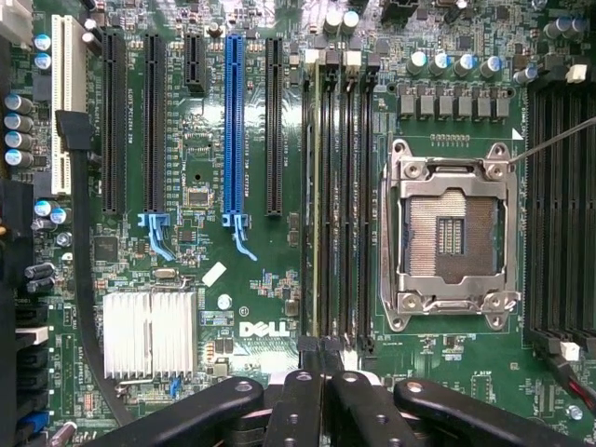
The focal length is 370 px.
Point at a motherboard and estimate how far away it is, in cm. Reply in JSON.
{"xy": [304, 167], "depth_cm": 19.4}
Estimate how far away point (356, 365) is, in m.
0.19
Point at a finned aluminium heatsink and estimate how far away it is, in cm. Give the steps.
Location: (150, 328)
Endpoints: (103, 334), (196, 334)
Size in the image = 196 − 103 = 93 px
Physical size ≈ 4.4 cm
Distance from the camera = focal length × physical size / size in the image = 370 × 4.4 / 93 = 17.5 cm
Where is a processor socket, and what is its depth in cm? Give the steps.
Location: (448, 209)
Endpoints: (450, 158), (450, 314)
Size in the image = 314 − 158 = 156 px
Physical size ≈ 8.3 cm
Distance from the camera = focal length × physical size / size in the image = 370 × 8.3 / 156 = 19.7 cm
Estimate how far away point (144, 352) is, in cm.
18.1
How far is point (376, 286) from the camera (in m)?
0.20
